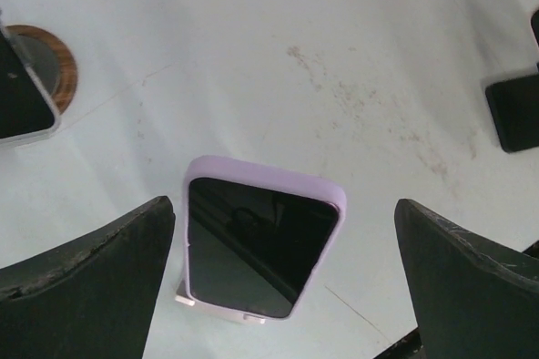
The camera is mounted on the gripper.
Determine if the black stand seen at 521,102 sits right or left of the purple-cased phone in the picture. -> right
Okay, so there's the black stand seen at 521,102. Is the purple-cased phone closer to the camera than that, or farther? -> closer
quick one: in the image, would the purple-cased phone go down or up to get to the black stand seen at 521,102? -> up
